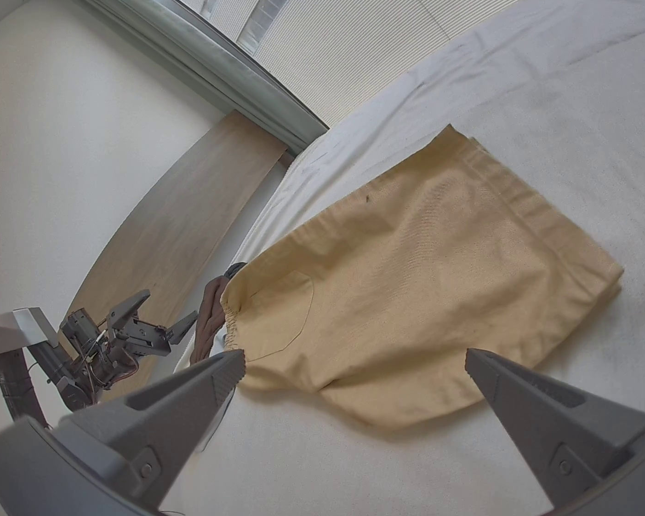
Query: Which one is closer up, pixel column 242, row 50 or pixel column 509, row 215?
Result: pixel column 509, row 215
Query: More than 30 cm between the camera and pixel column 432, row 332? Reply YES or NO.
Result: NO
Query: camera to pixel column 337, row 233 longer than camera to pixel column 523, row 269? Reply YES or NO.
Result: YES
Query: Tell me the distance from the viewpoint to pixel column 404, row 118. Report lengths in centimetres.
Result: about 43.9 cm
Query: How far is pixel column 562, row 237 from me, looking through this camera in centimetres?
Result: about 10.6 cm
